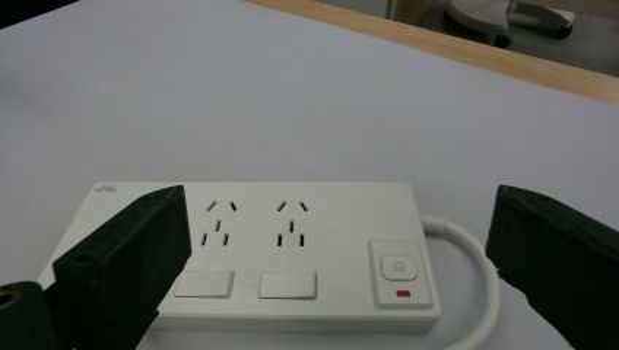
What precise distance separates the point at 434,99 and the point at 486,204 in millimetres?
120

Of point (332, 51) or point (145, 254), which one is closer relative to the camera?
point (145, 254)

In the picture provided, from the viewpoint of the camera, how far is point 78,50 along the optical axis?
14.89 inches

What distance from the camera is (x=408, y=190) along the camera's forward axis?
200 millimetres

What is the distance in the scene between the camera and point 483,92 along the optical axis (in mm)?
302

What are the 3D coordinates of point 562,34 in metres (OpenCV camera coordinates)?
(1.233, -0.683, 1.531)

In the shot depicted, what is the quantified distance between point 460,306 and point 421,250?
0.040 meters

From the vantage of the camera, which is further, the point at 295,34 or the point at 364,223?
the point at 295,34

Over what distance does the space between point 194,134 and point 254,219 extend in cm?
12.4

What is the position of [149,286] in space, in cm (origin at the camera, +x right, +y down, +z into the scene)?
(-3.7, 2.6, 7.3)

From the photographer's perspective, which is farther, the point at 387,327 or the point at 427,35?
the point at 427,35

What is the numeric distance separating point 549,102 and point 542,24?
175.6 centimetres

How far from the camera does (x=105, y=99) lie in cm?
31.1

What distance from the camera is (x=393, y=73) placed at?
32.7 centimetres

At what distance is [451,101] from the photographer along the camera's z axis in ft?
0.969

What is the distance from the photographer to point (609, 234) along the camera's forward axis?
0.065 metres

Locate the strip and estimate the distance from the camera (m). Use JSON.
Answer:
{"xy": [292, 248], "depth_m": 0.176}

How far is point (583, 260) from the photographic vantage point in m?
0.064
